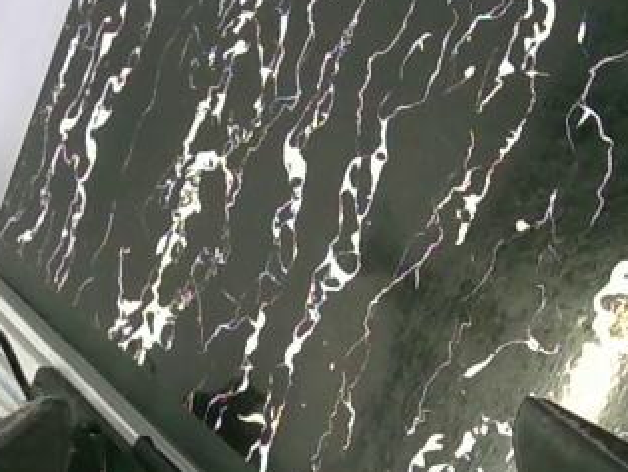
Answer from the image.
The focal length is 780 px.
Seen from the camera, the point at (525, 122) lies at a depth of 39.2 cm.
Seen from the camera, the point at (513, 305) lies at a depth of 37.8 cm.
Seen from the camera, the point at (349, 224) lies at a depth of 45.1 cm.
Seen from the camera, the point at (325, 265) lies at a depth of 45.6 cm.
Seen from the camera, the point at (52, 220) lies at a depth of 64.8 cm.
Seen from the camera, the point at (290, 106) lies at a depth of 49.7 cm.
